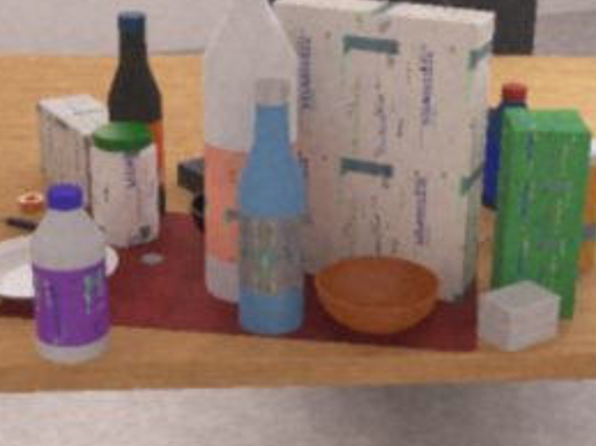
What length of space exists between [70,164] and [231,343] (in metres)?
0.408

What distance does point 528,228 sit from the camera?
105.0cm

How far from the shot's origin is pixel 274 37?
103.1cm

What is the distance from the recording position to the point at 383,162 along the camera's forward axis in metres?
1.091

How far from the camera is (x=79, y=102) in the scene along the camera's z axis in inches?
55.16

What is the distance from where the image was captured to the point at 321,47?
3.526 feet

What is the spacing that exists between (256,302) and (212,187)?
120mm

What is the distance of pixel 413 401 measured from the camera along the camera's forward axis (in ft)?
7.244

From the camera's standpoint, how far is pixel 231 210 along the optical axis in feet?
3.528

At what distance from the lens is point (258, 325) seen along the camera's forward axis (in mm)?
1051

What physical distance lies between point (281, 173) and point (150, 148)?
24.9 centimetres

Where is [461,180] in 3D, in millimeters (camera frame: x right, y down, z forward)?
(153, -40, 1065)

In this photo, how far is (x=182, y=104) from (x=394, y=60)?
0.712 m

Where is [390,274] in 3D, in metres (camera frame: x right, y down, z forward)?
(0.090, 0.050, 1.114)

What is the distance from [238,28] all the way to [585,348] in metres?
0.428

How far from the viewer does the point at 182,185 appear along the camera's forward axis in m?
1.390

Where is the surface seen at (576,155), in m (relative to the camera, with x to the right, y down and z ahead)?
(0.252, -0.061, 1.020)
